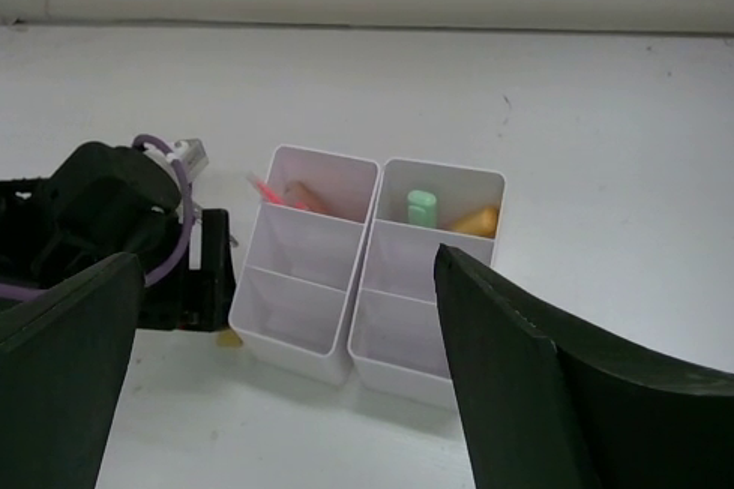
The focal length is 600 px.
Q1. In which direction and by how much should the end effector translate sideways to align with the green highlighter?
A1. 95 millimeters to the right.

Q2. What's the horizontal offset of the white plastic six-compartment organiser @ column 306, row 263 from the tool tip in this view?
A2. Around 6 millimeters to the right.

